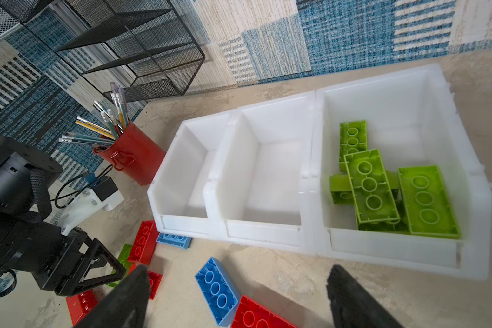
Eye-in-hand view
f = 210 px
(1) If the green lego located at [372, 195] were shoved sideways into the red lego located at [258, 325], which side of the green lego located at [372, 195] would take the hit, left or right, as the camera sees it?
Solution: left
(2) Which sits closer to the frame's right border: the red lego located at [258, 325] or the green lego located at [372, 195]?
Solution: the green lego
